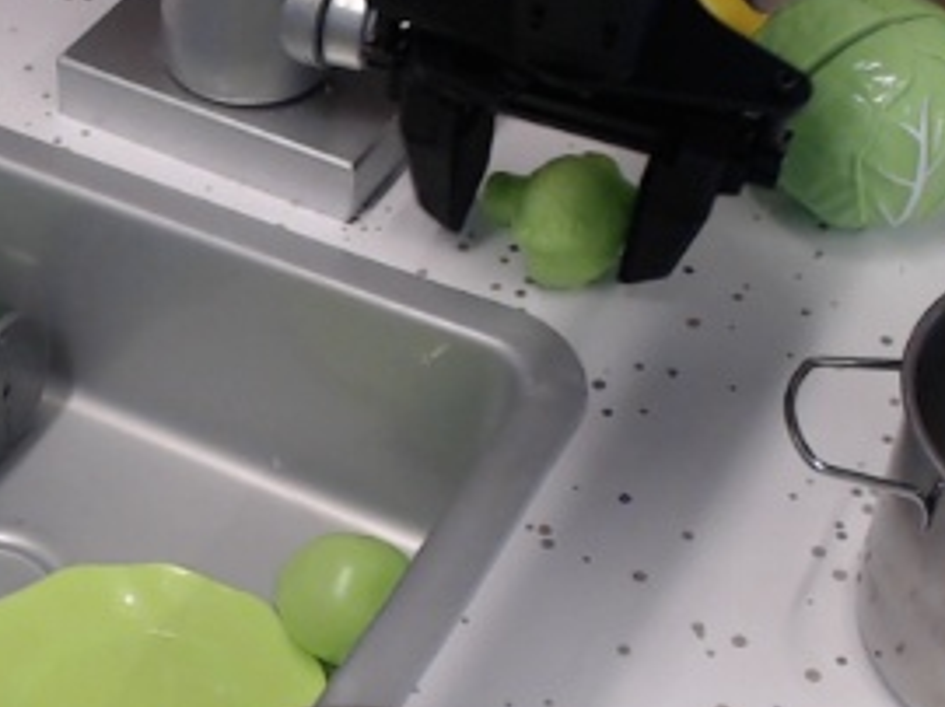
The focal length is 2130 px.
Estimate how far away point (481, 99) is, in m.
0.502
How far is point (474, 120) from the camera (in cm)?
51.9
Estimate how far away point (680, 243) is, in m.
0.501
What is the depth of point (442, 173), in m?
0.515
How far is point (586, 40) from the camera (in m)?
0.464
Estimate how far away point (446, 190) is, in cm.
52.0
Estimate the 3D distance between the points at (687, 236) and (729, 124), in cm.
3.2
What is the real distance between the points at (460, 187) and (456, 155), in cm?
2.0
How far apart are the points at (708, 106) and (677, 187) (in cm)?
1.9
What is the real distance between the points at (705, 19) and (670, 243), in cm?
5.4
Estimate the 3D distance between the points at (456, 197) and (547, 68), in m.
0.063
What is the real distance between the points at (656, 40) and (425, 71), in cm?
5.3
